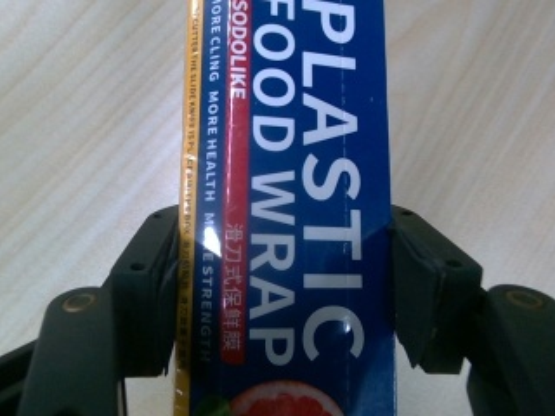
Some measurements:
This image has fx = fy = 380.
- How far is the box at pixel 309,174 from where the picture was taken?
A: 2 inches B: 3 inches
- B
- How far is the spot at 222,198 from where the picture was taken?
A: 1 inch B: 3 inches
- B
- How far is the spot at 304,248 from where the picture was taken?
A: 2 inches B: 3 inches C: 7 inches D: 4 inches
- B
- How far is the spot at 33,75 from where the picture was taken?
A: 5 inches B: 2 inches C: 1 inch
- A
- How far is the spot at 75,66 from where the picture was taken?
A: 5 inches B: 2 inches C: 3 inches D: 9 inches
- A
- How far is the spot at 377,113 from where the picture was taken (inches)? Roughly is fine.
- 3 inches
